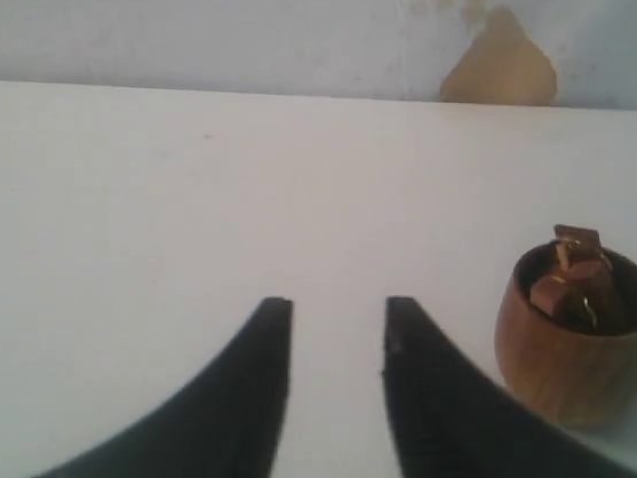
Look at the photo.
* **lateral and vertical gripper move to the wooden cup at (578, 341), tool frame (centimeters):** 10.5 to the right and 7.9 down
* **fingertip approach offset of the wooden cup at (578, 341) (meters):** 0.103
